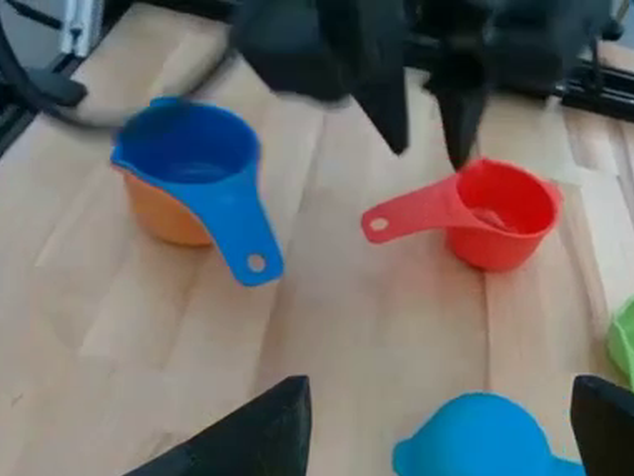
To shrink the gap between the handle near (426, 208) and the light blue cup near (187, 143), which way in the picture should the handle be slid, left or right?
left

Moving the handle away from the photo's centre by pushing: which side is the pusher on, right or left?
left

